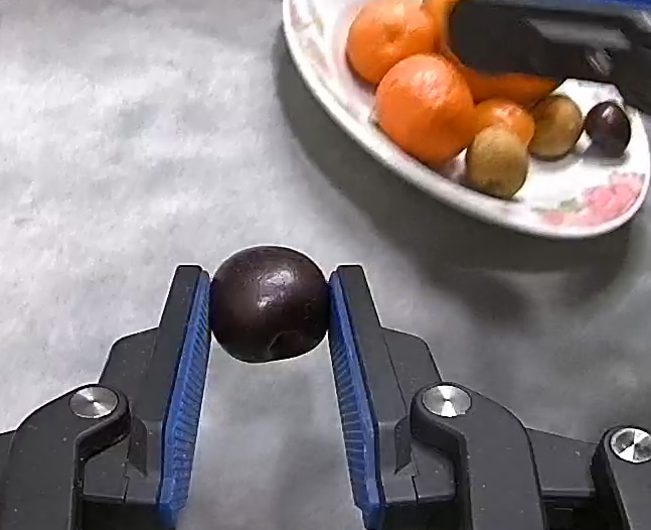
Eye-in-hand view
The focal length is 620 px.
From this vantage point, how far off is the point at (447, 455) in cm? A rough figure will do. 8 cm.
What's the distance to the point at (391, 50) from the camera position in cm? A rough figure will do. 23 cm.
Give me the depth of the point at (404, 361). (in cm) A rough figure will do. 10 cm.
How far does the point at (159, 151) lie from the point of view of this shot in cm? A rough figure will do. 20 cm.
